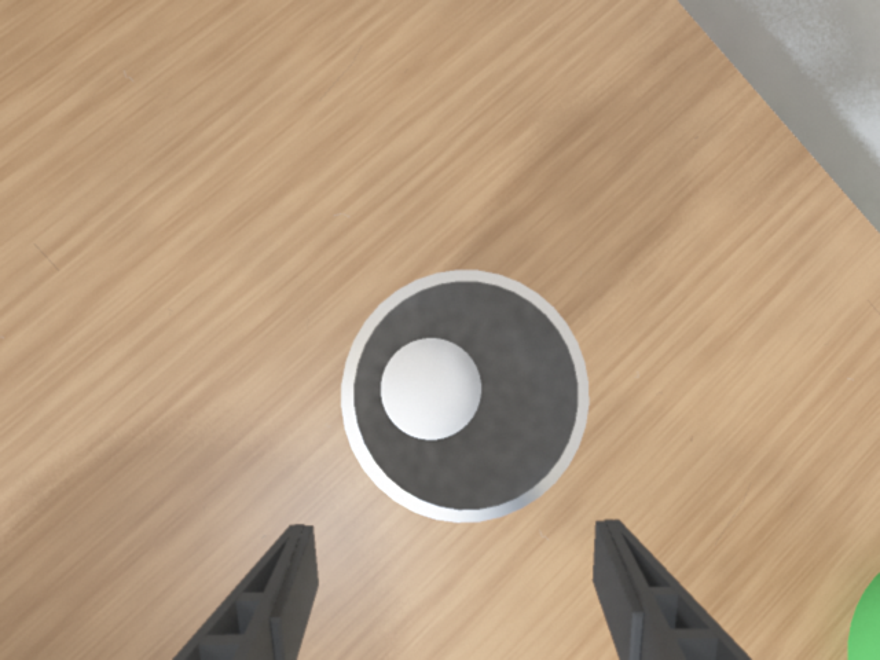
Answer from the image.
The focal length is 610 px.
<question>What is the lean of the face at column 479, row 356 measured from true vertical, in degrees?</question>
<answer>7</answer>
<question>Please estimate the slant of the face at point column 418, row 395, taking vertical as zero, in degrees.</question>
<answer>90</answer>
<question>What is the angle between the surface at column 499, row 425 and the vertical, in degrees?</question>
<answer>7</answer>
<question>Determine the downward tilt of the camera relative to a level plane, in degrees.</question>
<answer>81</answer>
